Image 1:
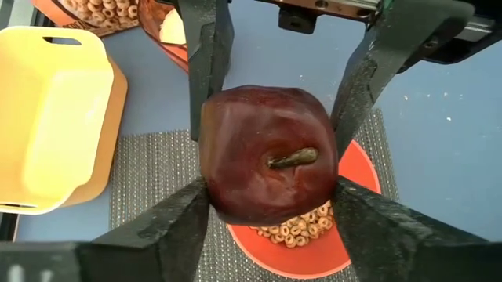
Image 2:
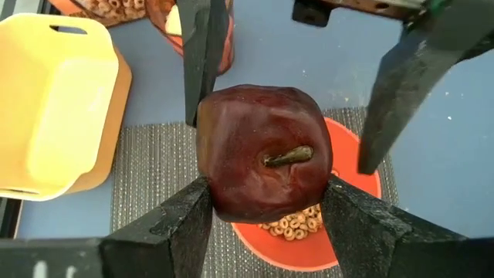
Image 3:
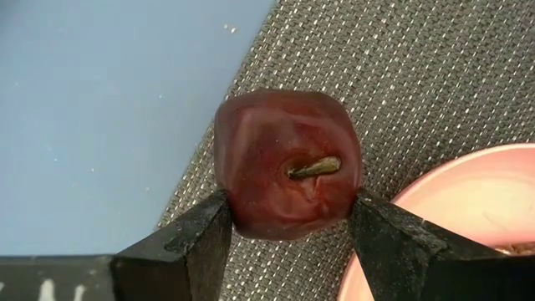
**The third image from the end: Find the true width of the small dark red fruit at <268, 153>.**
2.0 inches

